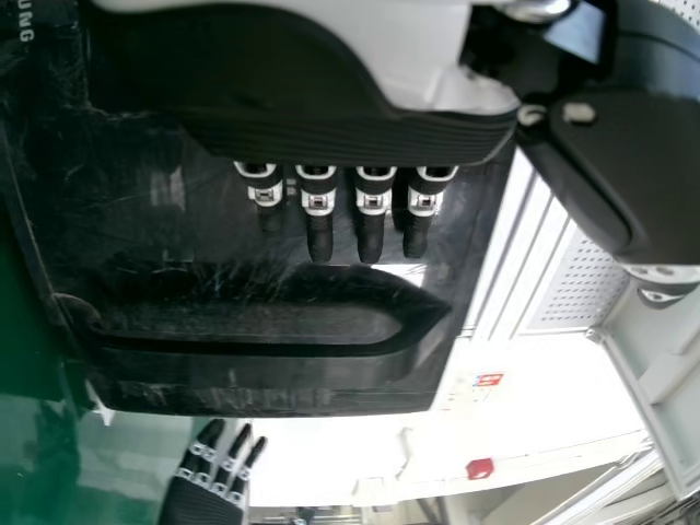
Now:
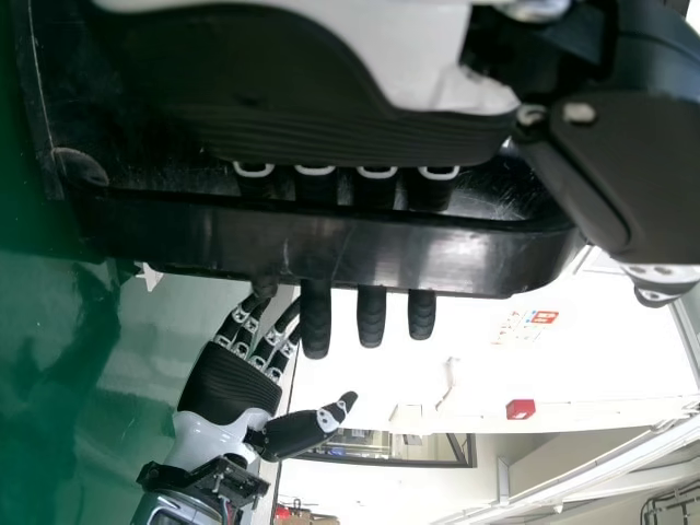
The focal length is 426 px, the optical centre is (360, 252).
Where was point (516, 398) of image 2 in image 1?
[474, 459]
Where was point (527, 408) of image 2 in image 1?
[486, 467]
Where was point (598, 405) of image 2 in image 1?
[557, 452]
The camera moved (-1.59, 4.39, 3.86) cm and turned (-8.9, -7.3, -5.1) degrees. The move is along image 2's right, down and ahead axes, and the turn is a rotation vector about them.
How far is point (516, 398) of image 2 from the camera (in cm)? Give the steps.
In image 1: (474, 459)
Lens distortion: too large to triangulate
Depth by eye ≈ 117.5 cm
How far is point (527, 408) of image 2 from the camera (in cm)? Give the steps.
In image 1: (486, 467)
Lens distortion: too large to triangulate
Depth by eye ≈ 116.3 cm
